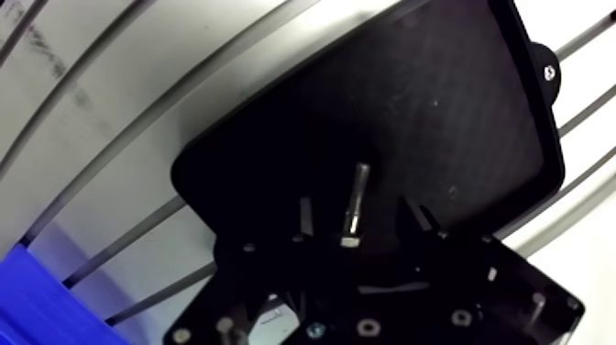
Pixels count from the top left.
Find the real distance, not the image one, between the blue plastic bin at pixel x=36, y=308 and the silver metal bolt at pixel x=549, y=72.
378 millimetres

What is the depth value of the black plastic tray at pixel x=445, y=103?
172 millimetres

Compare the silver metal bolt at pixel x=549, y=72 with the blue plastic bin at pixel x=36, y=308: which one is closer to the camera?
the silver metal bolt

